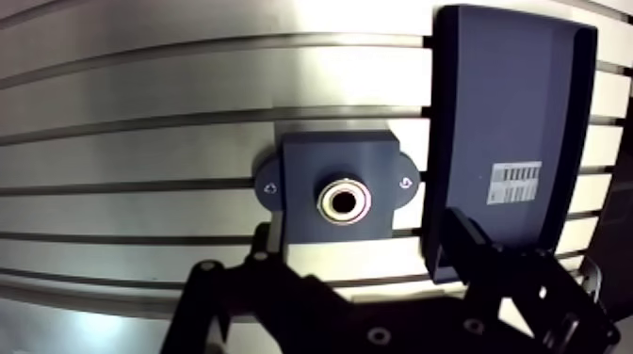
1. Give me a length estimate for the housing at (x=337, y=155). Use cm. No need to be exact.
12 cm
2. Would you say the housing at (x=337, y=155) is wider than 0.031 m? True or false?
true
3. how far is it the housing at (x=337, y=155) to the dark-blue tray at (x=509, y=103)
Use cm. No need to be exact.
14 cm
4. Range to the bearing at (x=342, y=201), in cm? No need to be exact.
24 cm
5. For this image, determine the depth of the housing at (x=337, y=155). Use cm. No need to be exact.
23 cm
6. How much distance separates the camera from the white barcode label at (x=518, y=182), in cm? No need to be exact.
26 cm
